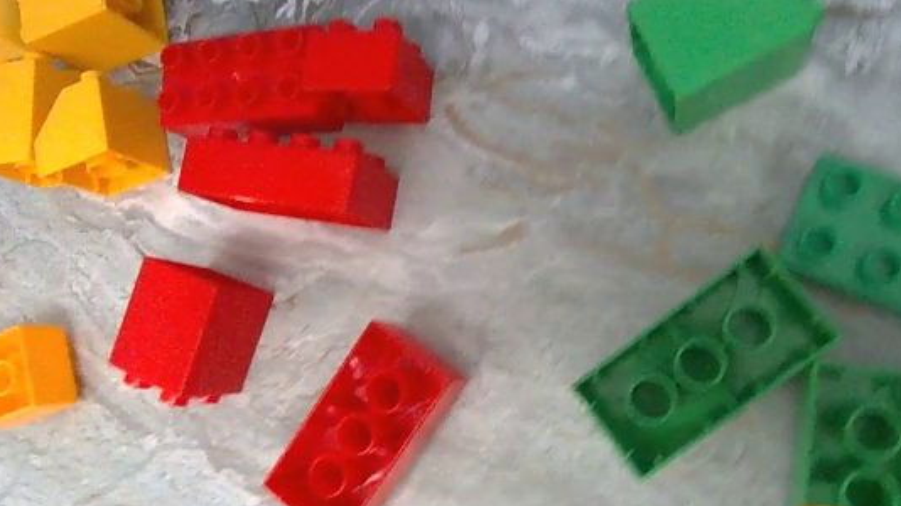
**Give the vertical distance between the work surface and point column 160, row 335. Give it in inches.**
1.3 inches

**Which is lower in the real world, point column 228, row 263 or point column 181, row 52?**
point column 228, row 263

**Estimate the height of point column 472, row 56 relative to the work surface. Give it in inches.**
0.0 inches

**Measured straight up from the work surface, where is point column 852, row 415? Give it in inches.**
0.9 inches

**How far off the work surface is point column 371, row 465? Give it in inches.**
0.7 inches

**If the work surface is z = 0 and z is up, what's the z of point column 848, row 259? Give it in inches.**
0.8 inches

